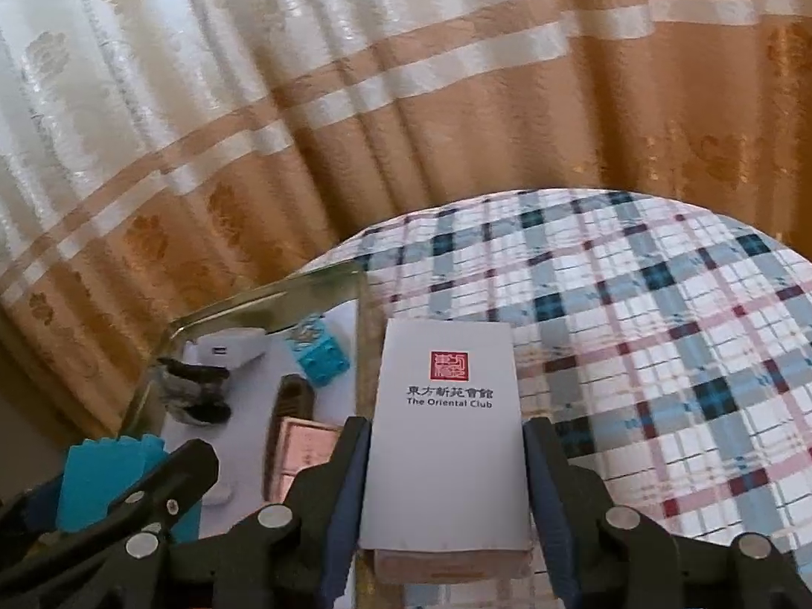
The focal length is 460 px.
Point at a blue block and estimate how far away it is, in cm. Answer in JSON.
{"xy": [317, 351], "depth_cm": 30.3}
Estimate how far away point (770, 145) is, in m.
0.492
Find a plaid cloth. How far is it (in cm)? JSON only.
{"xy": [693, 361], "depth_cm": 23.9}
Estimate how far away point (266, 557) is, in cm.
6.6
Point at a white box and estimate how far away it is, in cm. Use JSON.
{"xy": [445, 512], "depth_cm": 9.7}
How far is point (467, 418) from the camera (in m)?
0.117
